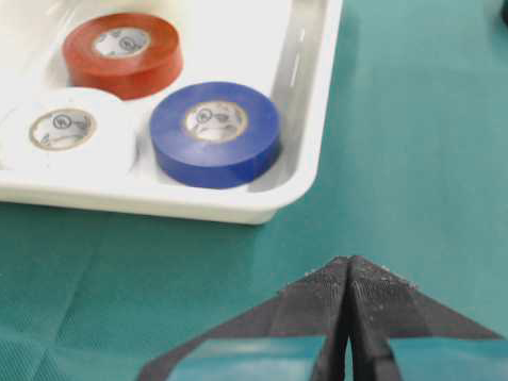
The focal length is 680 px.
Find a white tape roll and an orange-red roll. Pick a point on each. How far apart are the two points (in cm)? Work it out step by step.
White tape roll: at (77, 130), depth ≈ 28.9 cm
Orange-red roll: at (127, 55), depth ≈ 33.0 cm
Gap across the image ≈ 4.5 cm
Depth gap = 33.0 − 28.9 = 4.1 cm
Straight-line distance = √(gap across the image² + depth gap²) = √(4.5² + 4.1²) = 6.1 cm
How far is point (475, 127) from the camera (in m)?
0.34
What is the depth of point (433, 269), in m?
0.28
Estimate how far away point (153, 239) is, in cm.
27.8
